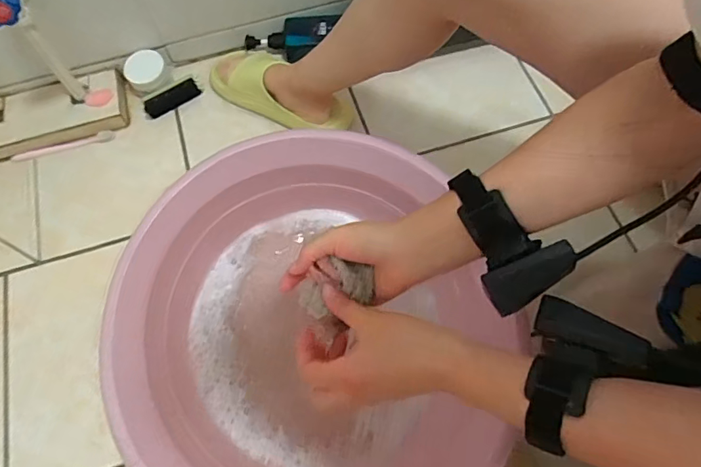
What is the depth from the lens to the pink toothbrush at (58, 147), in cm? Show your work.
Opposite edges: (11, 159), (115, 134)
True size parallel to the image plane ≈ 18.6 cm
Size in the image = √((115 − 11)² + (159 − 134)²) = 107 px
Focal length ≈ 480 px
Distance = focal length × true size ÷ size in the image = 480 × 18.6 ÷ 107 = 83.4 cm
